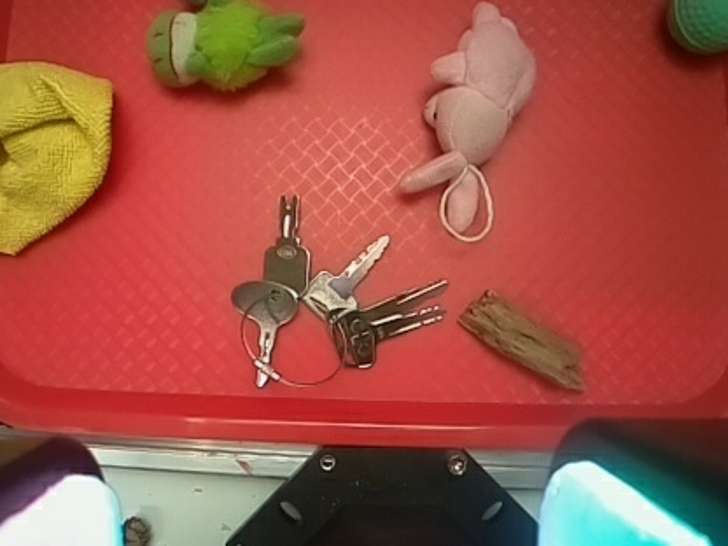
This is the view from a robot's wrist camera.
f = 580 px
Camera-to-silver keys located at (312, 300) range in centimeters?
28.8
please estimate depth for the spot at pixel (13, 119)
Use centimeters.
25.5
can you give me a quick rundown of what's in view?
a red tray holds a bunch of keys on a wire ring, a pink plush toy with a loop of cord, a green fuzzy toy and a rough brown piece that looks like wood or bark. there's also a yellow cloth on the left and part of a green ball in the top right corner. the gripper shows along the bottom edge.
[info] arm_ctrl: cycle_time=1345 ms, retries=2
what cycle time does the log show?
1345 ms
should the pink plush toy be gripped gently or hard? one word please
gently
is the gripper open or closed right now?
it's open
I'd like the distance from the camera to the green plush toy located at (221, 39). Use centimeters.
26.6
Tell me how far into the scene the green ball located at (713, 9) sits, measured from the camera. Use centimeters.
27.9
